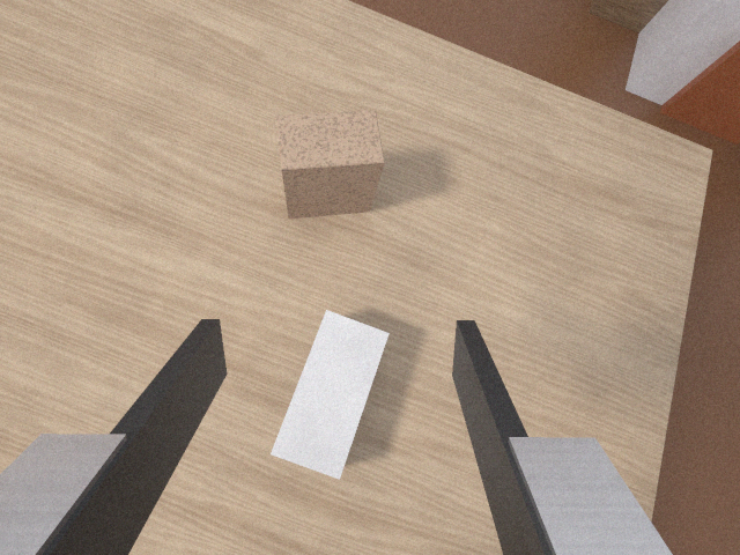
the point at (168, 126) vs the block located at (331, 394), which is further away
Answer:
The point at (168, 126) is the more distant one.
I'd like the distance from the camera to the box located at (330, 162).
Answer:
The camera is 12.3in from the box located at (330, 162).
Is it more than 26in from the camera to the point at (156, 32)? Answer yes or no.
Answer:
no
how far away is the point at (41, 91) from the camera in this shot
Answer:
Around 15.6in.
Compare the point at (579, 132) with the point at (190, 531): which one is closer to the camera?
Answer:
It's the point at (190, 531).
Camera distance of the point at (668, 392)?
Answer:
The point at (668, 392) sits about 15.6in away.
